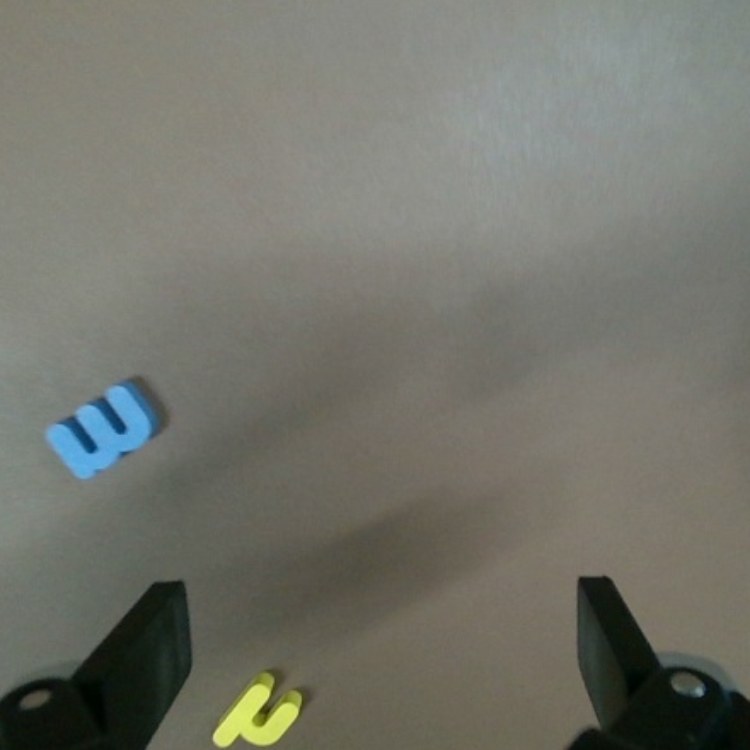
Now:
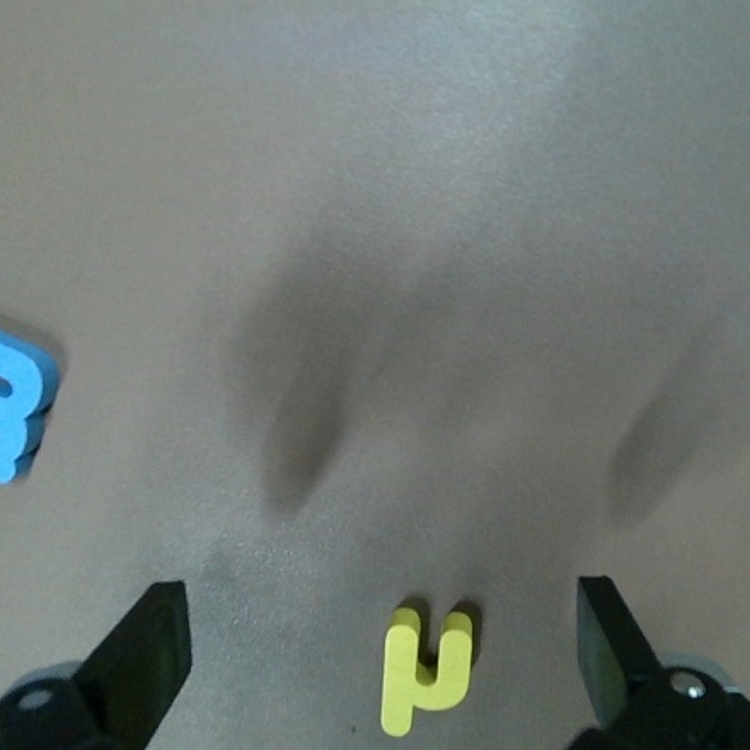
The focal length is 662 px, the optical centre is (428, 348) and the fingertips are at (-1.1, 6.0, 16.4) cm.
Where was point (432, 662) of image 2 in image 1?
[265, 712]
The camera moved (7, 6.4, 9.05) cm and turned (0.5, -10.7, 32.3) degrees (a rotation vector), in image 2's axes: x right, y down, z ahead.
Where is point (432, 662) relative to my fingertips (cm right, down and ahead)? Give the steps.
In image 1: (265, 712)
Lens distortion: small
Corrected for the turn = (265, 712) rotated by (-0.5, 10.7, -32.3) degrees = (605, 717)
Parallax in x = 605 − 432 = 173 px
Pixels from centre = 605 − 428 = 177 px
Depth = (focal length × move right − pixels from centre × move ahead) ÷ parallax = (662 × 7 − 177 × 9.05) ÷ 173 = (4634 − 1601.85) ÷ 173 = 3032.15 ÷ 173 = 17.5 cm
Right of the camera = (x − centre x) × depth ÷ focal length = (432 − 428) × 17.5 ÷ 662 = 0.1 cm
Down from the camera = (y − centre y) × depth ÷ focal length = (662 − 348) × 17.5 ÷ 662 = 8.3 cm
From the fingertips = (right, down, depth) − fingertips = (0.1, 8.3, 17.5) − (-1.1, 6.0, 16.4) = (1.2, 2.3, 1.1) cm
Would the fingertips close on that exact spot? no
